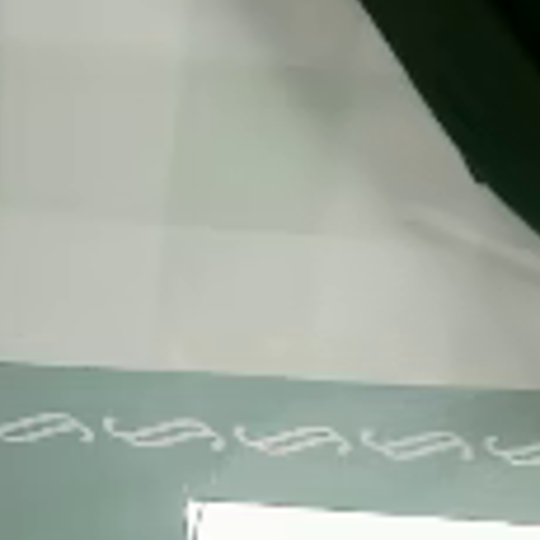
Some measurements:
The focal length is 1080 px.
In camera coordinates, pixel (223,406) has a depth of 30.0 centimetres.
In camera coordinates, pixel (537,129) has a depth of 28.1 centimetres.
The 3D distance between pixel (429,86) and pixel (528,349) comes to 8.4 centimetres.
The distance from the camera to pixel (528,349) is 31.2 centimetres.
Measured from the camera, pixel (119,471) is 30.3 centimetres away.
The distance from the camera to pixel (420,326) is 30.2 centimetres.
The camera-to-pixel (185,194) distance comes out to 27.4 centimetres.
